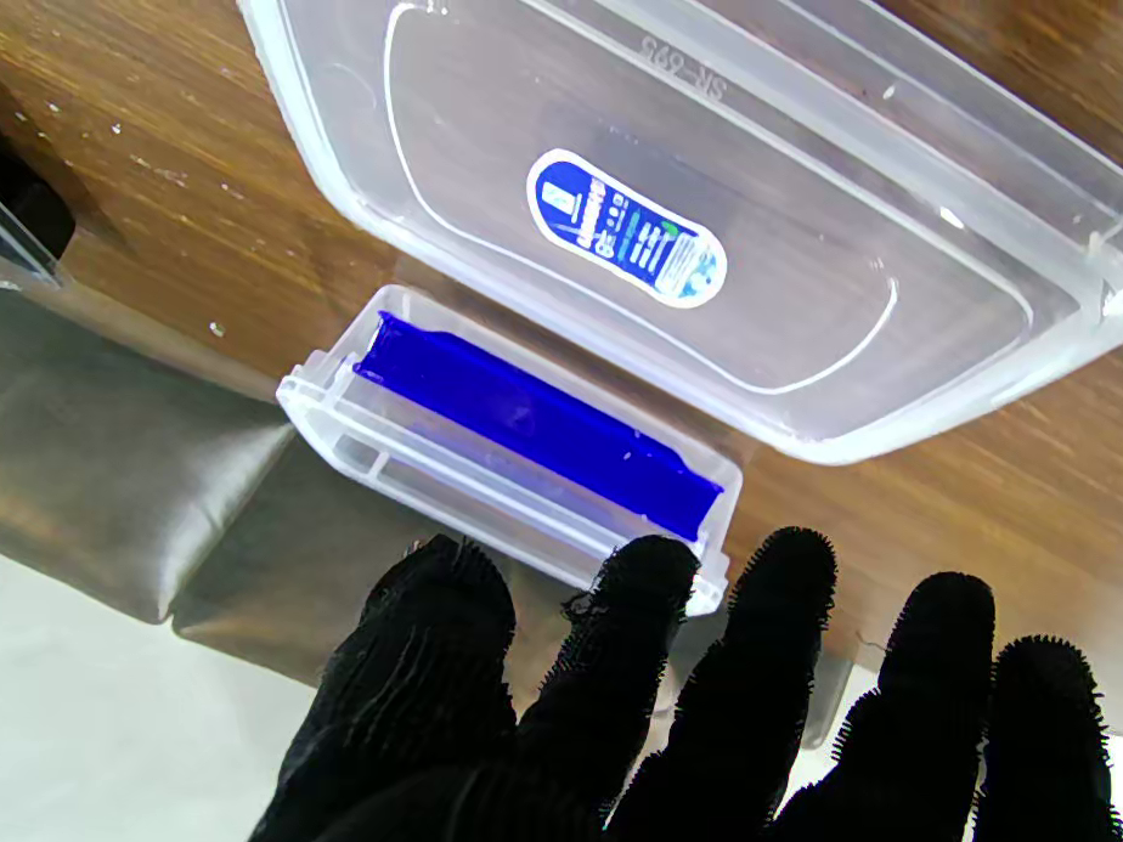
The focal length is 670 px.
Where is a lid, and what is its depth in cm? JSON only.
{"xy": [433, 408], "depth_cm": 26.1}
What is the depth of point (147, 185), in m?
0.297
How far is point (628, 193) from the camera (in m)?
0.167
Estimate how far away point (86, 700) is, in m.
0.477
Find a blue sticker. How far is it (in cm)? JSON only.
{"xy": [596, 216], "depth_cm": 18.0}
